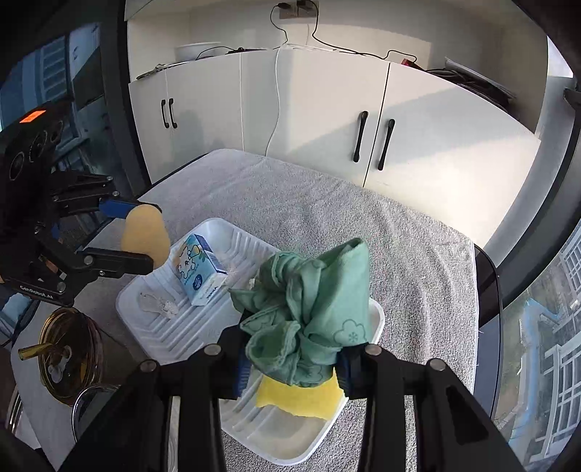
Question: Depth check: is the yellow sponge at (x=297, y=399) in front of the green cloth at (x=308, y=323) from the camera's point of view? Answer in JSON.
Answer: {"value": false}

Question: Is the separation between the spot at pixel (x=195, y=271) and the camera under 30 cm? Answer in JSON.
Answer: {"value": true}

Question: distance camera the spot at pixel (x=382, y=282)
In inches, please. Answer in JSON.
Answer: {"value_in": 11.2}

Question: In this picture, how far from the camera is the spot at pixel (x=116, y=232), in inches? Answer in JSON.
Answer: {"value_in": 12.9}

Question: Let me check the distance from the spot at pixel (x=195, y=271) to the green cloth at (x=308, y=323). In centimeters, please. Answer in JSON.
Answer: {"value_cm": 19.2}

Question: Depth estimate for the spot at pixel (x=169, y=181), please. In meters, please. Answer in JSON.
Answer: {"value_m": 0.439}

